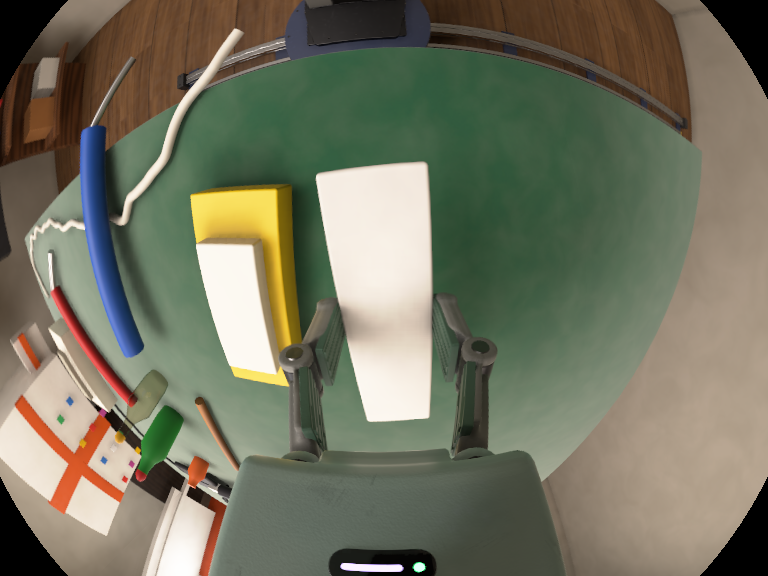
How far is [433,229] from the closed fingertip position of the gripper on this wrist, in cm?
12.3

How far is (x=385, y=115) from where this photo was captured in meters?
0.178

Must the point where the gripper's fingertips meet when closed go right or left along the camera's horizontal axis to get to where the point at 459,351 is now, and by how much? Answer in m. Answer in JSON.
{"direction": "right", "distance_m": 0.032}

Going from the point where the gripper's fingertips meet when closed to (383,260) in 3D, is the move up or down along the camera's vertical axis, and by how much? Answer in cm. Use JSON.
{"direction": "up", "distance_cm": 3.4}

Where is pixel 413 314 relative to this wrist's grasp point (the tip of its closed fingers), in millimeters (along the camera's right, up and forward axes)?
(14, 6, 2)

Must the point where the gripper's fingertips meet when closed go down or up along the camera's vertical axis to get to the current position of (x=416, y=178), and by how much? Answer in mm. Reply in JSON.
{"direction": "up", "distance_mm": 68}

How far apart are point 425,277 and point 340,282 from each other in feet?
0.140

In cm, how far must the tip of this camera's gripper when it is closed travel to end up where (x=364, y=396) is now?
6.8

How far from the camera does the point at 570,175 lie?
0.192 meters

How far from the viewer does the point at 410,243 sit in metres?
0.119

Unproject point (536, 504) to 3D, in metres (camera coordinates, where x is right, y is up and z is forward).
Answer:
(0.031, -0.044, 0.032)

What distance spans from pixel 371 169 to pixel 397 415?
6.68 inches

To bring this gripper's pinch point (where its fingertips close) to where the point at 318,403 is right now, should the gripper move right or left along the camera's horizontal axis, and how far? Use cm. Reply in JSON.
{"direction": "left", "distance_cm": 2.8}

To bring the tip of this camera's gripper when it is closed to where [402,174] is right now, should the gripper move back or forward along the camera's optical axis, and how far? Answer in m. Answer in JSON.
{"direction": "back", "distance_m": 0.031}

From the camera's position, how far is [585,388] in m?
0.349

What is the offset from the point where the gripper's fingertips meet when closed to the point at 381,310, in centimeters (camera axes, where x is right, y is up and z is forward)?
(-0.3, 0.9, 0.1)

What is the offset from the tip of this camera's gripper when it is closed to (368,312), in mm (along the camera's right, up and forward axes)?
(-10, 8, 2)

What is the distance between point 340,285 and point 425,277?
43 mm

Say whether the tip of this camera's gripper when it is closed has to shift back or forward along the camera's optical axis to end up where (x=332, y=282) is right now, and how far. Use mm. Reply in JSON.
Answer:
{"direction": "forward", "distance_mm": 115}

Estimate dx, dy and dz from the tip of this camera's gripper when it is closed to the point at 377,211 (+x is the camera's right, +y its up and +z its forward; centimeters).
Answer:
(-0.5, 5.5, -2.3)
